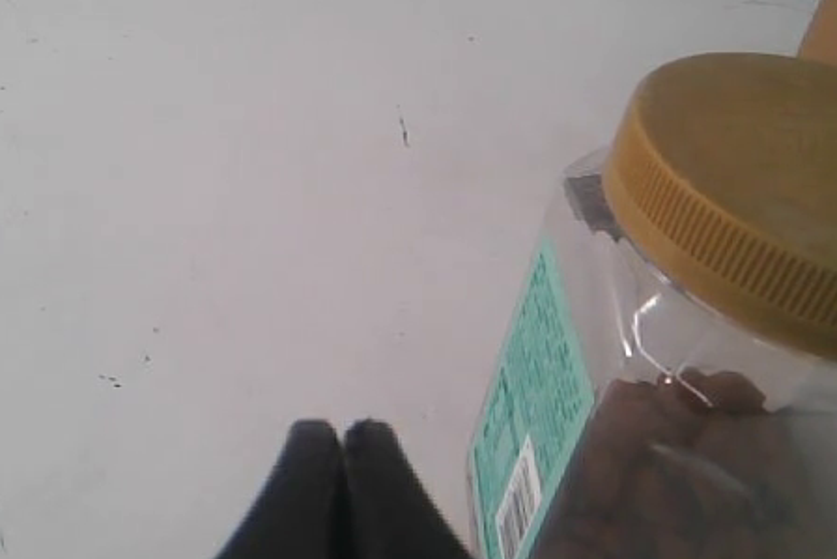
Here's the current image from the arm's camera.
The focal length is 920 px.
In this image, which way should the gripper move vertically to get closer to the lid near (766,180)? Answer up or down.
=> up
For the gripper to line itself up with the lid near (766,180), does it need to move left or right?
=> right
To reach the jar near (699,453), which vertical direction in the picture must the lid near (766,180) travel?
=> down
